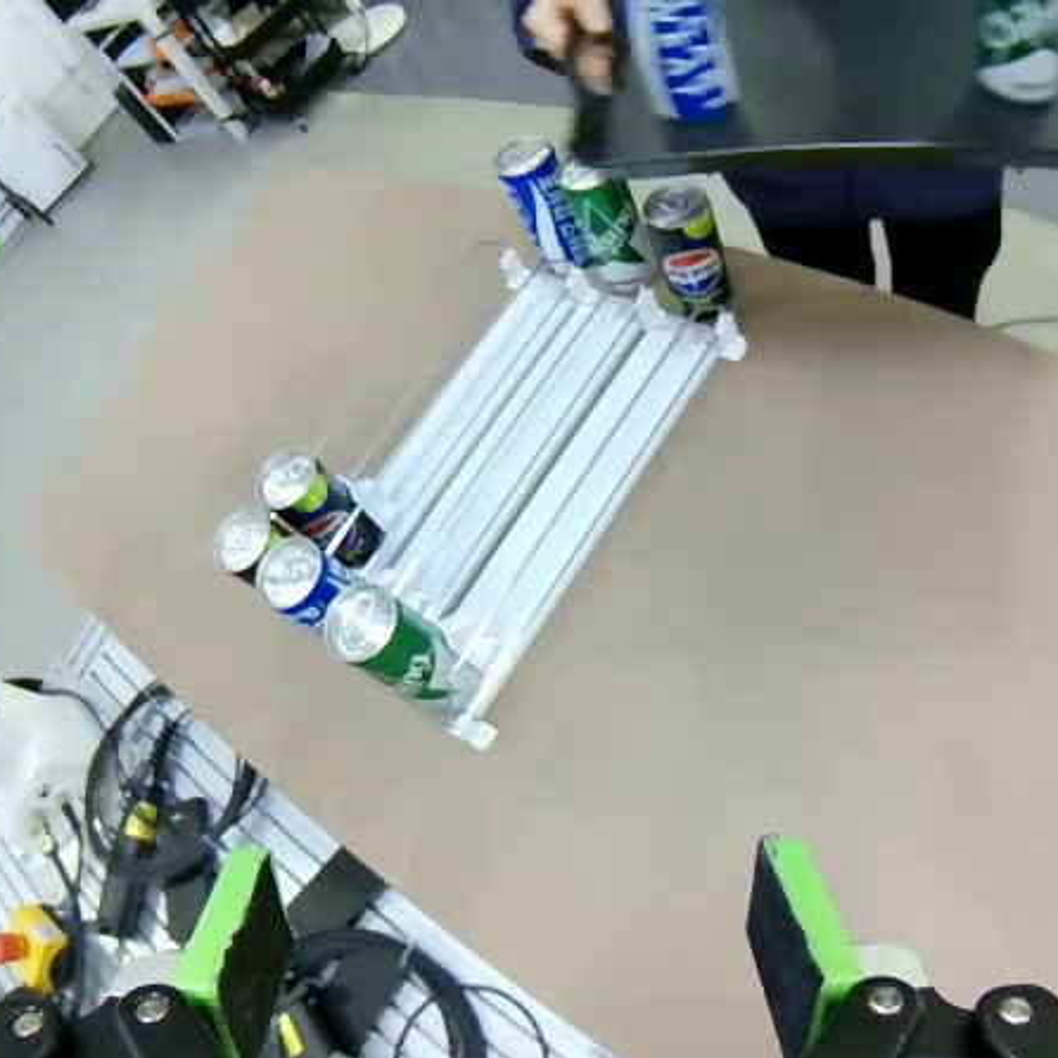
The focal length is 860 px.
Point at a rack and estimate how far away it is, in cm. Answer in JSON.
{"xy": [501, 487], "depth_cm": 68.8}
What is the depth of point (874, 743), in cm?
52.1
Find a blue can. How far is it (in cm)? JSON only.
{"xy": [527, 160], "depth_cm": 65.1}
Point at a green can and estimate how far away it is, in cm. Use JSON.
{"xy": [375, 629], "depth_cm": 51.3}
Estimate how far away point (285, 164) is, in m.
2.591
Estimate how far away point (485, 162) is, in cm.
221.5
